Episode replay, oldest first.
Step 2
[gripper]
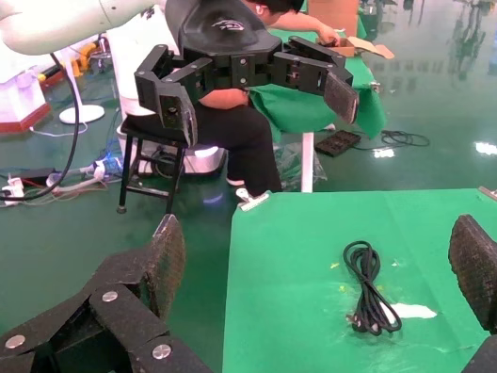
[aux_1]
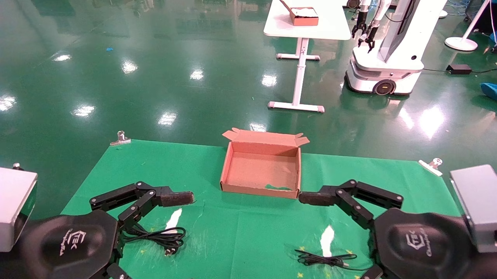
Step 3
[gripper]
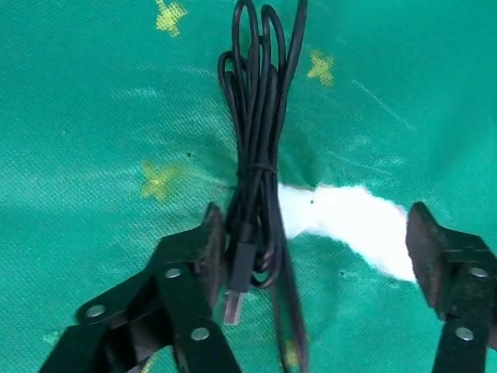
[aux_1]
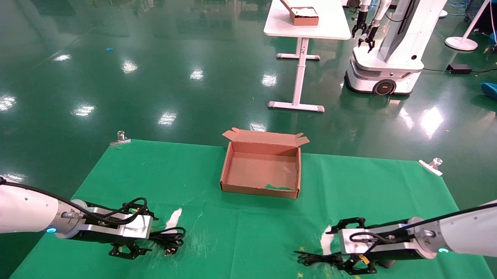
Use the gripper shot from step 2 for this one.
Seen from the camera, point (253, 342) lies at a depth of 594mm.
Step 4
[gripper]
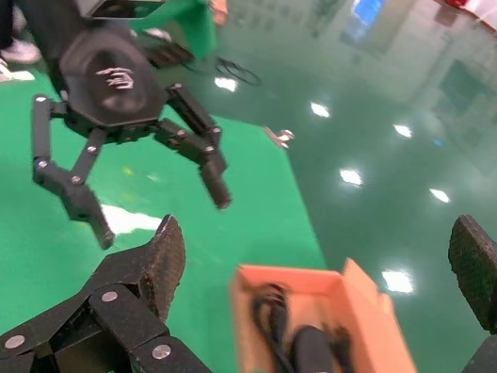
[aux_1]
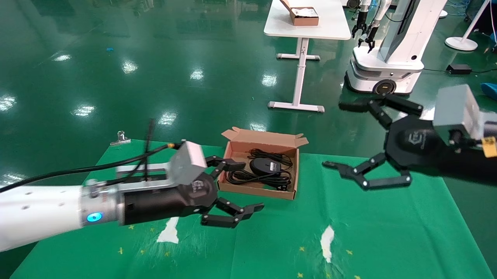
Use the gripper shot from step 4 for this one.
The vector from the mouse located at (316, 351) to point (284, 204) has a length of 328mm.
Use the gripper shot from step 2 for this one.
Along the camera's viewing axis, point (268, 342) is 592mm out.
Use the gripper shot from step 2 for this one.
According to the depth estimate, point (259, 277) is 708mm from the camera.
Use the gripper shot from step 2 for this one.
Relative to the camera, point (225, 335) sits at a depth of 607mm.
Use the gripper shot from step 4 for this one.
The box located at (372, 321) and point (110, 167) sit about 510mm from each other.
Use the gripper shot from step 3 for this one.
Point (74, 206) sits 156mm from the camera.
